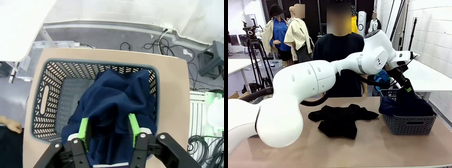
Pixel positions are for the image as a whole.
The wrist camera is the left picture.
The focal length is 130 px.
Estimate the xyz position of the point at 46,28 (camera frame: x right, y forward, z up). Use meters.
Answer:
(-1.015, 1.661, 0.886)

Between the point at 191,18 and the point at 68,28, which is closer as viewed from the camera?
the point at 191,18

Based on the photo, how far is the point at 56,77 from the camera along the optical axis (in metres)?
0.377

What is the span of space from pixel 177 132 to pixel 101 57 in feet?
1.223

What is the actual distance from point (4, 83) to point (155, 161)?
209.9 cm

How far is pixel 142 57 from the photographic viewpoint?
0.443 m

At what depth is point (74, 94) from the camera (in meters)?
0.410

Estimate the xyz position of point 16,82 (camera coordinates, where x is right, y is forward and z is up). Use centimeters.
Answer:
(-134.1, 142.2, 3.3)

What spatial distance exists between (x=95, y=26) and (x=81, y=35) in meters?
0.223

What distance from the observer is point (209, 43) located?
1.299 metres

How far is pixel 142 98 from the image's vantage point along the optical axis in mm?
182

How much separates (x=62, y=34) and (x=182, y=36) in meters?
1.613

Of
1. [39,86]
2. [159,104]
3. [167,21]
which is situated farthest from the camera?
[167,21]

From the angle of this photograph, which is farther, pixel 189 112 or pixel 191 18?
pixel 191 18

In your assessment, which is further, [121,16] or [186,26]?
[121,16]

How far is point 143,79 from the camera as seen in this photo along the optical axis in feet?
0.714

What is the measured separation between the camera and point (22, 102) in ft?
4.366

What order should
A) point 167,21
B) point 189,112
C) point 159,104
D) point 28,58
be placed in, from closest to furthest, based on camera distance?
1. point 159,104
2. point 189,112
3. point 167,21
4. point 28,58

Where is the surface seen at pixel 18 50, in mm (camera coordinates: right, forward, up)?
(-464, 497, 172)

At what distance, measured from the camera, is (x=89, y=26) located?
1583 millimetres

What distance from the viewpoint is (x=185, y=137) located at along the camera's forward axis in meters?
0.350

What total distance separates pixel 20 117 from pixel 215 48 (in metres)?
2.464

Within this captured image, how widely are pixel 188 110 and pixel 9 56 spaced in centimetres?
84.4
